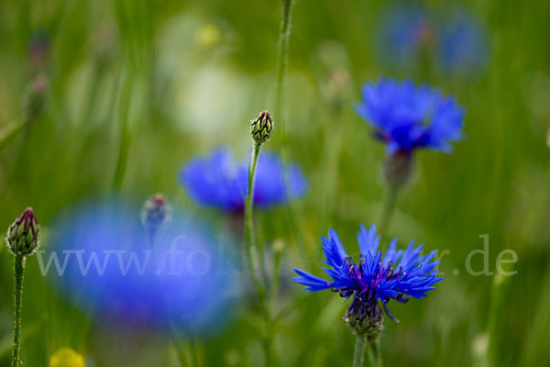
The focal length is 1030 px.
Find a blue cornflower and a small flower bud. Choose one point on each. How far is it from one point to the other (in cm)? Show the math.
Blue cornflower: pixel (373, 276), depth ≈ 28.1 cm
Small flower bud: pixel (23, 234), depth ≈ 27.6 cm
Offset across the image ≈ 9.5 cm
Depth offset = 28.1 - 27.6 = 0.5 cm
Distance = sqrt(offset across the image^2 + depth offset^2) = sqrt(9.5^2 + 0.5^2) = 9.5 cm
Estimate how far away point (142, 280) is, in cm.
35.3
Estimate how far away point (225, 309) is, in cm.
39.8
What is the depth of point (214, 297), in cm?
38.8
